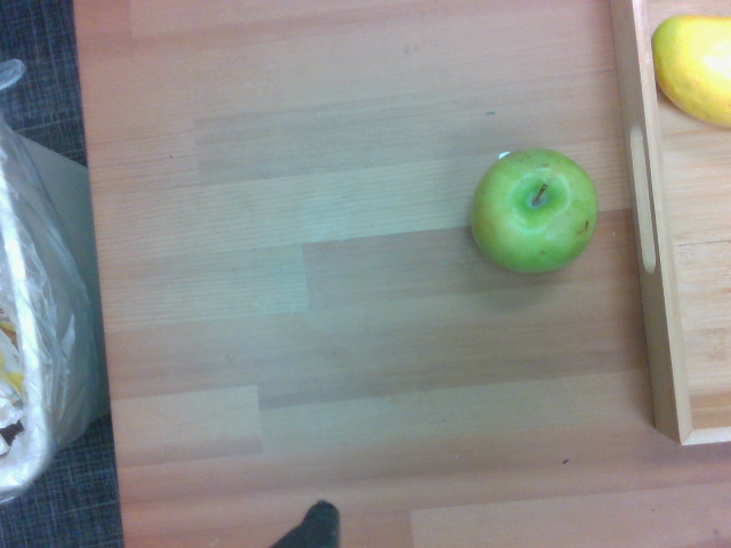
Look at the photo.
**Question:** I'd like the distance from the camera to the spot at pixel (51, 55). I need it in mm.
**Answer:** 1150 mm

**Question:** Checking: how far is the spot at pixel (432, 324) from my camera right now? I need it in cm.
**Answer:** 41.5 cm

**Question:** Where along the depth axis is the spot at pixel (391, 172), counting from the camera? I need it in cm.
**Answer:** 42.0 cm

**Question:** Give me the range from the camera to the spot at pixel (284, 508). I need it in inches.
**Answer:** 16.3 in

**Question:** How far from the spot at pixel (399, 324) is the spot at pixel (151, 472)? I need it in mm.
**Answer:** 173 mm

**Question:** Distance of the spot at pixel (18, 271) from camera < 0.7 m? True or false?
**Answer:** true

